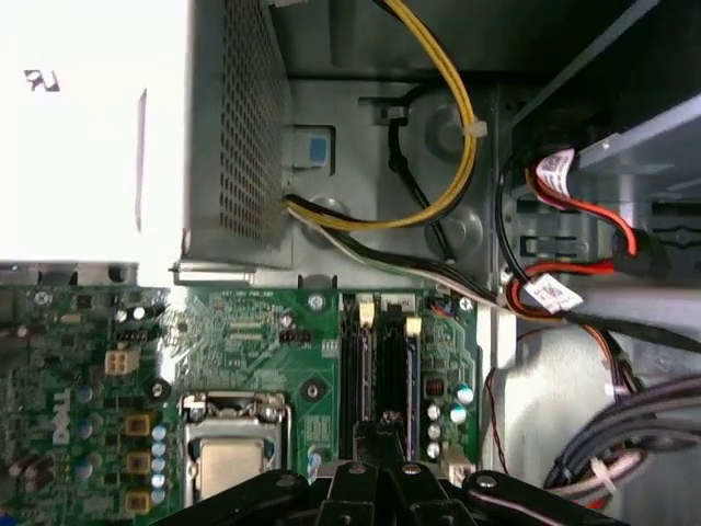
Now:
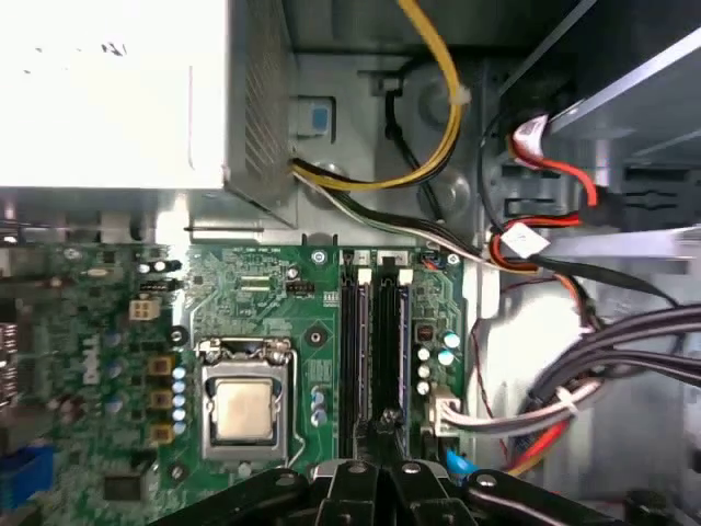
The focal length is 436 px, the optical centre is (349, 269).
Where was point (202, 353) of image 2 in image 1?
[185, 410]
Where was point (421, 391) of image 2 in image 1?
[431, 454]
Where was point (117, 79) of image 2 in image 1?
[46, 118]
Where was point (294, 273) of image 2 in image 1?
[288, 320]
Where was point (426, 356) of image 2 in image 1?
[437, 414]
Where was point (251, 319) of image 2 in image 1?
[241, 371]
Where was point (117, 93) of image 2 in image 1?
[45, 136]
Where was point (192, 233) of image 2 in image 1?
[177, 275]
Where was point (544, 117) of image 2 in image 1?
[571, 152]
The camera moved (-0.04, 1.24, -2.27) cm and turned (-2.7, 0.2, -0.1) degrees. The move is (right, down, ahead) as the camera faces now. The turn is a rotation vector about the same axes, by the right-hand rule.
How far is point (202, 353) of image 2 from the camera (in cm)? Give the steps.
In image 1: (185, 410)
Lens distortion: small
With the camera's turn undone = (185, 410) rotated by (2.7, -0.2, 0.1) degrees = (185, 388)
Shift in y = 388 - 353 = 35 px
Pixels from centre = 388 - 269 = 119 px
Depth = (focal length * move down - pixels from centre * move ahead) / shift = (436 * 1.24 - 119 * (-2.27)) / 35 = (540.64 - (-270.13)) / 35 = 810.77 / 35 = 23.2 cm
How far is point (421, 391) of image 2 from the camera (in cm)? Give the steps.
In image 1: (431, 454)
Lens distortion: small
With the camera's turn undone = (431, 454) rotated by (2.7, -0.2, 0.1) degrees = (428, 430)
Shift in y = 430 - 391 = 39 px
Pixels from centre = 430 - 269 = 161 px
Depth = (focal length * move down - pixels from centre * move ahead) / shift = (436 * 1.24 - 161 * (-2.27)) / 39 = (540.64 - (-365.47)) / 39 = 906.11 / 39 = 23.2 cm
